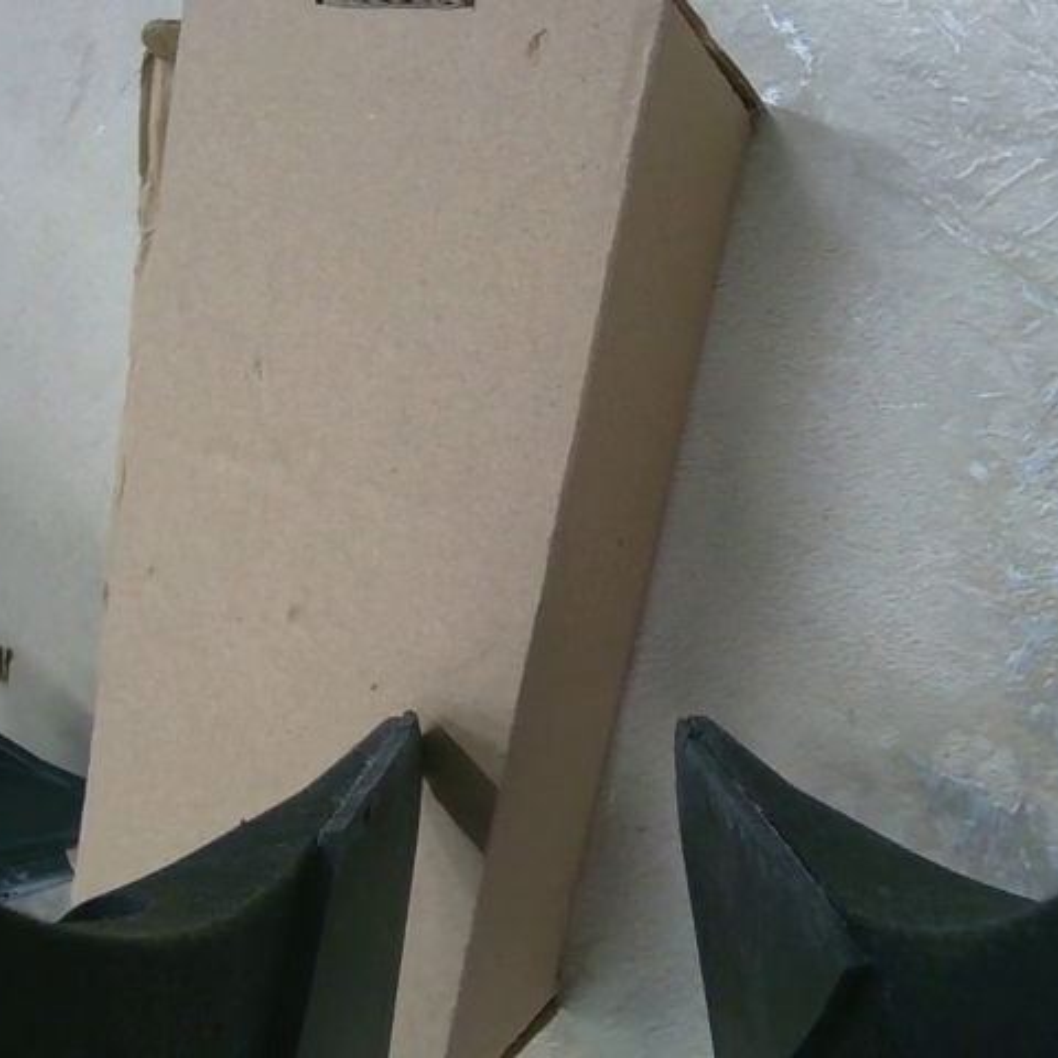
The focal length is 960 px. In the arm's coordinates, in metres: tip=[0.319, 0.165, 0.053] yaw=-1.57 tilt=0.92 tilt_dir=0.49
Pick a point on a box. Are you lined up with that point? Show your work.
Box: at (426, 270)
Spot straight below the gripper: (552, 711)
Offset right in the picture ≈ -0.017 m
Offset up in the picture ≈ 0.068 m
Picture right, in the arm's axes = (cos(yaw), sin(yaw)) = (cos(-1.57), sin(-1.57)) = (0.001, -1.000)
Picture up, in the arm's axes = (-sin(yaw), cos(yaw)) = (1.000, 0.001)
Move = offset right × picture right + offset up × picture up = -0.017 × (0.001, -1.000) + 0.068 × (1.000, 0.001) = (0.068, 0.017) m
Target = tip + move = (0.319, 0.165) + (0.068, 0.017) = (0.387, 0.182) m
Length of the move = √(0.068² + 0.017²) = 0.070 m
Lined up (within 0.02 m)? 0.070 ≥ 0.02, so no
